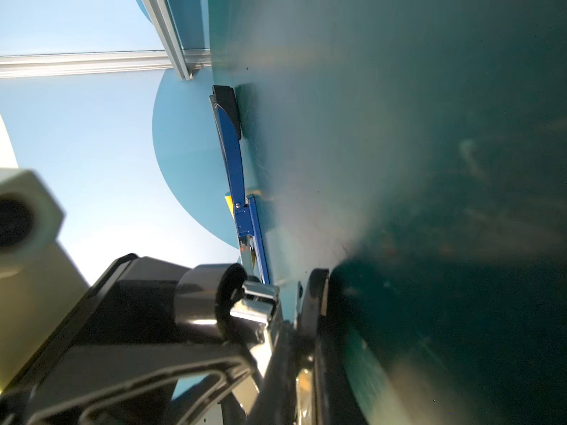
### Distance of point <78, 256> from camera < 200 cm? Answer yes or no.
yes

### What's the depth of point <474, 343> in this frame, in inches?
1.7 in

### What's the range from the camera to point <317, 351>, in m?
0.076 m

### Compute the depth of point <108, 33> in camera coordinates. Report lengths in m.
0.540 m

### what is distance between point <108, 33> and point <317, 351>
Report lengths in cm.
74.6 cm

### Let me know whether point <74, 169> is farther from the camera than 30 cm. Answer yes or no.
yes

